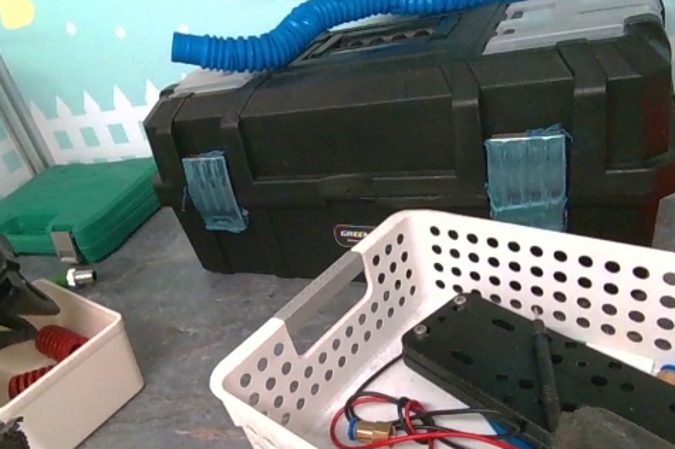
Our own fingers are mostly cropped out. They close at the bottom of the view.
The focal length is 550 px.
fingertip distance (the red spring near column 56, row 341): 44.0 cm
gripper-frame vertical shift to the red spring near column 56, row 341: Down: 21.6 cm
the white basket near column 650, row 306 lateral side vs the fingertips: Right
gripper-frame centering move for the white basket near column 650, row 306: Right: 21.3 cm; down: 9.6 cm
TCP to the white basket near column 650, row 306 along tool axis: 20.1 cm
